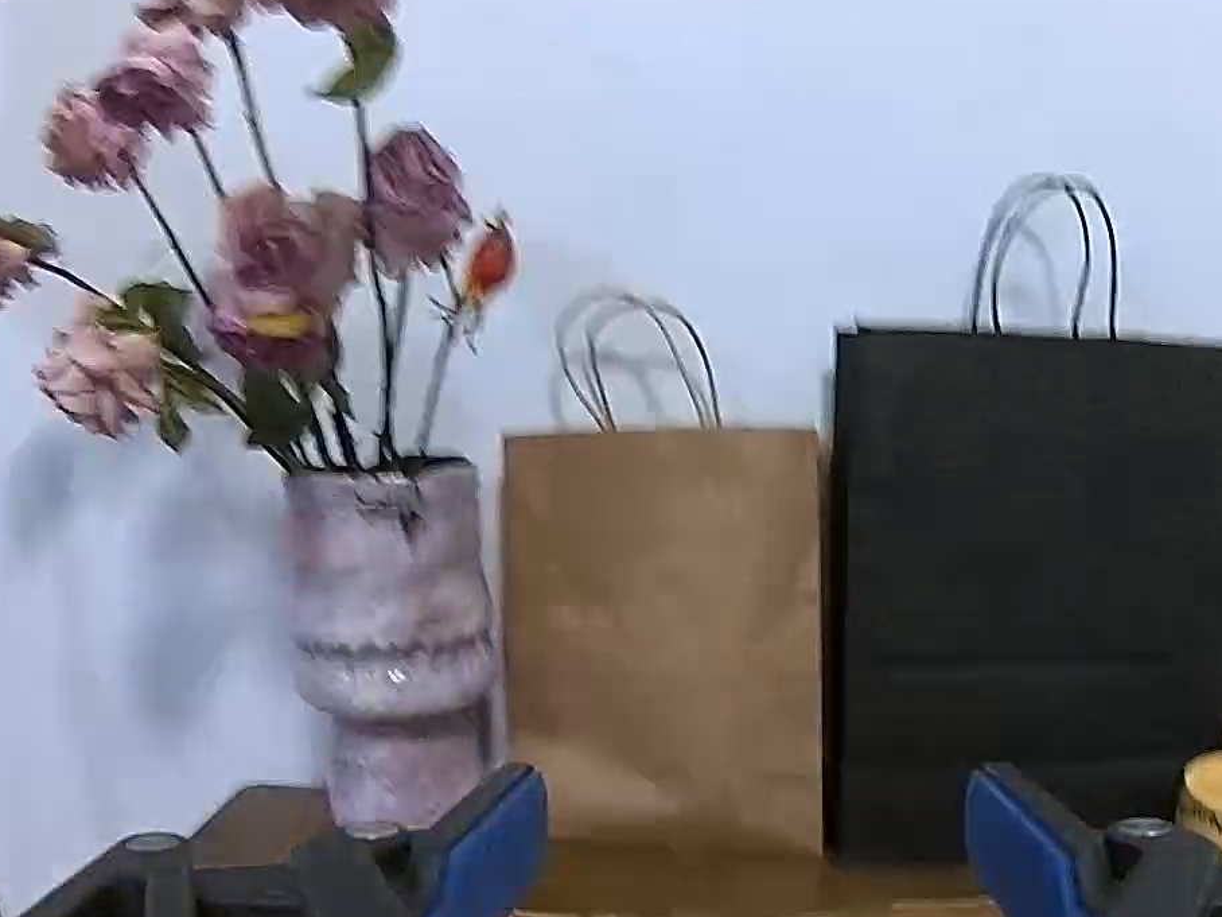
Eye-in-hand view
which way must the purple vase travel sideways to end up centred in the photo?
right
Do you think the brown paper bag located at (662, 563) is too wide for the gripper fingers if they open to 30 centimetres?
no
Getting the purple vase to the brown paper bag located at (662, 563) means moving it which way on screen, right or left?
right
